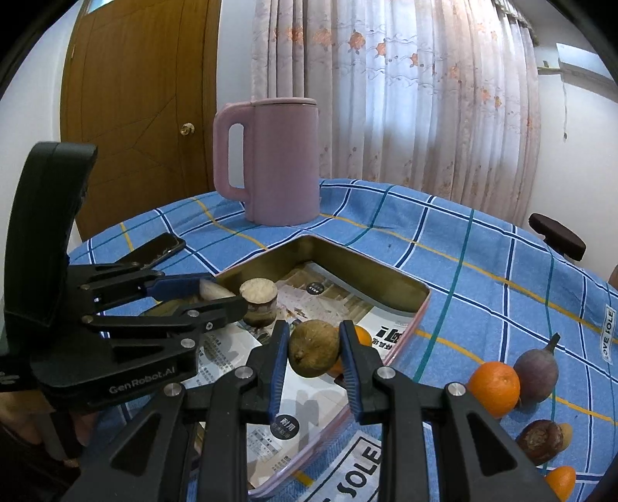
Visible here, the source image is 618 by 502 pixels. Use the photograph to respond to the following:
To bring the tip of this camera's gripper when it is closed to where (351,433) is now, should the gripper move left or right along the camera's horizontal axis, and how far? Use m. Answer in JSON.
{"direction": "right", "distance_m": 0.025}

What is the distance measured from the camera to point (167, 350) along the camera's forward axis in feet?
0.274

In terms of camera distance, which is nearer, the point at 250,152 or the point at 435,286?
the point at 435,286

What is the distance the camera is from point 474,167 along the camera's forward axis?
118.2 cm

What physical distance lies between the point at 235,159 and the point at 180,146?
25.8cm

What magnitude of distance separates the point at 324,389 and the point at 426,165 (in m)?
1.347

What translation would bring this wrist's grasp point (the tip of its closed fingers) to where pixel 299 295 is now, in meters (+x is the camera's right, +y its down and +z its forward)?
(-0.013, -0.007, 0.112)

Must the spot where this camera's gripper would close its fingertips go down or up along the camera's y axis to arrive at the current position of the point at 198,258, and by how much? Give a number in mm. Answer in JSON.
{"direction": "up", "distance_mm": 47}

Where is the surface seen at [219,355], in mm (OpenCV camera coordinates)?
(-75, 74, 174)

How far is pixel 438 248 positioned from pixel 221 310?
0.305 metres

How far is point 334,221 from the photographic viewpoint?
1.329 ft

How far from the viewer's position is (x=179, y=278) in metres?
0.154

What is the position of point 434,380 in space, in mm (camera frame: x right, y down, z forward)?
(97, 90, 153)

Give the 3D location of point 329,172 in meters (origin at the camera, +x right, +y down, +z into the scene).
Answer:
(0.080, -0.414, 0.992)

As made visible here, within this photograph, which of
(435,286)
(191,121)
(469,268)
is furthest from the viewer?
(191,121)

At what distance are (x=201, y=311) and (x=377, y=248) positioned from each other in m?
0.260

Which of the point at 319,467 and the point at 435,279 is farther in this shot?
the point at 435,279

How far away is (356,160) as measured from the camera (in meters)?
0.976

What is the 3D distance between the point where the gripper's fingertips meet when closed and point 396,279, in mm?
108

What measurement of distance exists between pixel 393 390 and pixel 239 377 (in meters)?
0.051

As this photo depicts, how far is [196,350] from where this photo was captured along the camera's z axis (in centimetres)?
9.4

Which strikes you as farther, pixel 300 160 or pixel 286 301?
pixel 300 160

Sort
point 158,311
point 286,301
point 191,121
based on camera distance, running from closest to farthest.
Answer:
point 158,311 < point 286,301 < point 191,121

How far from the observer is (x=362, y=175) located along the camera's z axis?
1.062m

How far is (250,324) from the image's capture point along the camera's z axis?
20.2 centimetres

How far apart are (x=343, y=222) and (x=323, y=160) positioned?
68.1 centimetres

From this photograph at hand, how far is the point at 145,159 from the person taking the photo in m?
0.752
